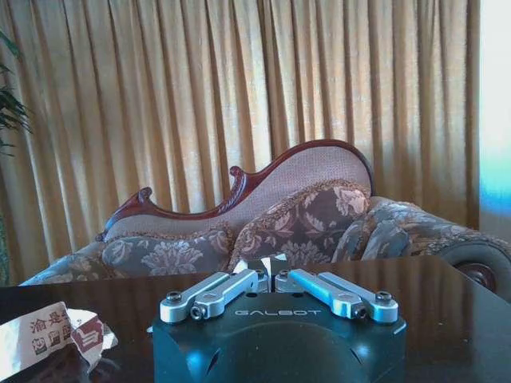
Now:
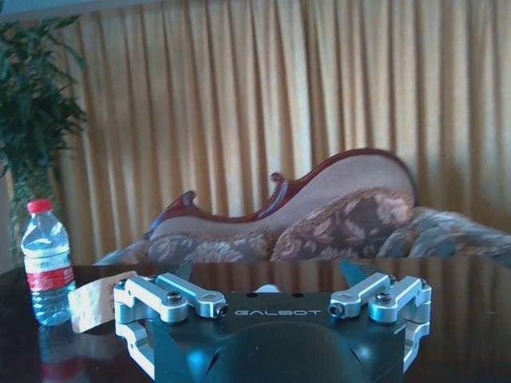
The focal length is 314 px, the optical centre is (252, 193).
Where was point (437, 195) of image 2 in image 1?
[391, 182]
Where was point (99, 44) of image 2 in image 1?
[35, 26]
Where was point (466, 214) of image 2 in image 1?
[418, 202]
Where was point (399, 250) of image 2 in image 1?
[356, 243]
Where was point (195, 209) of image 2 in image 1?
[152, 206]
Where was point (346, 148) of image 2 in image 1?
[305, 139]
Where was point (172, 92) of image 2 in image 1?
[123, 81]
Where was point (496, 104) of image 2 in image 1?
[443, 94]
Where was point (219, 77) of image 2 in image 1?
[172, 66]
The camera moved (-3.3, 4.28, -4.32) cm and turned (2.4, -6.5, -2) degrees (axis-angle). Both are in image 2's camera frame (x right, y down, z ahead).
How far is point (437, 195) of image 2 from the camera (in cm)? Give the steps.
Same point in image 1: (391, 182)
Lens distortion: small
With the camera's turn undone = (391, 182) rotated by (-2.4, 6.5, 2) degrees = (436, 201)
Disparity in y = 201 - 195 = 6 px, too small to triangulate
Depth by eye ≈ 232.8 cm
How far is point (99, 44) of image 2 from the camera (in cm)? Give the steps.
Same point in image 1: (35, 26)
Lens distortion: small
With the camera's turn undone = (35, 26) rotated by (-2.4, 6.5, 2) degrees = (93, 47)
Disparity in x = 93 - 99 = -6 px, too small to triangulate
Depth by eye ≈ 253.0 cm
